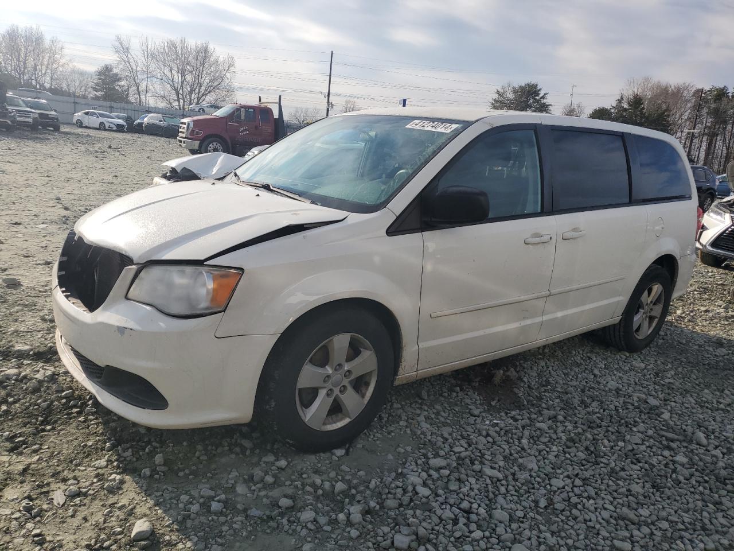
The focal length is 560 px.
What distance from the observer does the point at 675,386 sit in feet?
13.9

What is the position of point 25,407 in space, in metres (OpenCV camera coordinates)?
(-1.81, 0.70, 2.98)

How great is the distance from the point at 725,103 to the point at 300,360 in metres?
54.9

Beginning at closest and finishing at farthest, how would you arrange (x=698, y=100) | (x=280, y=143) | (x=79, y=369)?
(x=79, y=369) < (x=280, y=143) < (x=698, y=100)

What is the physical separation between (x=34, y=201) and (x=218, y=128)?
482 inches

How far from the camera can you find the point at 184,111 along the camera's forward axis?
180 feet

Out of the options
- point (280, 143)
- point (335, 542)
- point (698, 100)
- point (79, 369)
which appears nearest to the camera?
point (335, 542)

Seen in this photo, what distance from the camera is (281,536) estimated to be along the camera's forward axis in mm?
2332

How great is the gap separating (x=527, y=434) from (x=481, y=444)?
341mm

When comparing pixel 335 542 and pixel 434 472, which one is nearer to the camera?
pixel 335 542

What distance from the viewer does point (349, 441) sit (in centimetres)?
297

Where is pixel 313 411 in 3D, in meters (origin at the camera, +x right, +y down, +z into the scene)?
(-0.26, 0.67, 2.78)

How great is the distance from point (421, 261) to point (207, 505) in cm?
155

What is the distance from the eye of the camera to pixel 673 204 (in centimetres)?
462

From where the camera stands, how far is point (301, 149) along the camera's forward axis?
383cm

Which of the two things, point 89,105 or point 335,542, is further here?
point 89,105

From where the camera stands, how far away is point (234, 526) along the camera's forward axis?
2.36 m

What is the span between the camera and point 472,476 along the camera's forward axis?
287 cm

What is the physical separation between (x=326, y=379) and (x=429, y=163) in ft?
4.24

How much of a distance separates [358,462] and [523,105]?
56.8 m

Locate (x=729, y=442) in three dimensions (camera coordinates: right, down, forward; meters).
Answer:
(2.24, 1.04, 3.49)

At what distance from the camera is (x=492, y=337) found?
3.48 meters

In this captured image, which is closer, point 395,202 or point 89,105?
point 395,202
